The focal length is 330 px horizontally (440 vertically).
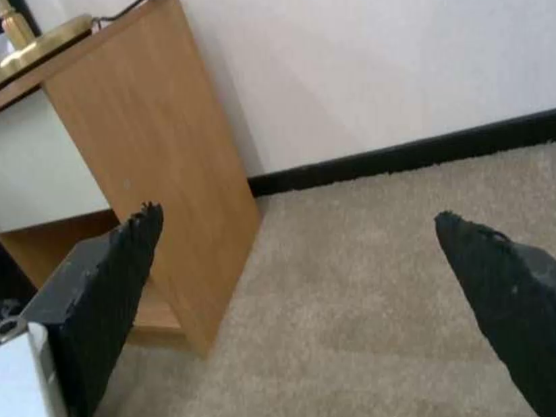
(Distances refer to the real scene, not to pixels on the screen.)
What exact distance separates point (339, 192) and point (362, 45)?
10.15 inches

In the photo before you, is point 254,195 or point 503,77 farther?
point 254,195

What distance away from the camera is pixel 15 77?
50.4 centimetres

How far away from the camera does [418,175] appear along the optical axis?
0.72m

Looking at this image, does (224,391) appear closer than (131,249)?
No

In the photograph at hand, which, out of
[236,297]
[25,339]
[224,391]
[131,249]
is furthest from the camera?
[236,297]

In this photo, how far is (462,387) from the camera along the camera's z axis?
0.42 meters

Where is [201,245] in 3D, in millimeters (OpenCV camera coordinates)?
(-152, 56, 647)

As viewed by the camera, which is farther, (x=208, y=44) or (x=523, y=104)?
(x=208, y=44)

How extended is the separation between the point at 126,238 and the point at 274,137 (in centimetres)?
71.9

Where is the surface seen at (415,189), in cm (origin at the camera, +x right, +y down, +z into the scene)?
(29.2, -3.0, 70.2)

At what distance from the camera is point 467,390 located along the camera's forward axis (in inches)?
16.47

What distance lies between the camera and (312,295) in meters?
0.62

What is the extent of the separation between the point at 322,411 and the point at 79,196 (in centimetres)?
43.6

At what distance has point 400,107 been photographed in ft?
2.20

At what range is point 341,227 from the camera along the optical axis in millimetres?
713

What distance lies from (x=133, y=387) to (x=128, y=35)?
19.30 inches

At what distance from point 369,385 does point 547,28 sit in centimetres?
50.8

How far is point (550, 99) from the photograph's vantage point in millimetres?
583

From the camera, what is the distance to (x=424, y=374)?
451 mm

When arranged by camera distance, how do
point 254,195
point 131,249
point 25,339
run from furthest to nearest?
point 254,195, point 131,249, point 25,339

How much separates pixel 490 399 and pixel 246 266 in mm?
486

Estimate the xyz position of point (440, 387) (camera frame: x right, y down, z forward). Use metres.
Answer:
(0.214, 0.178, 0.432)
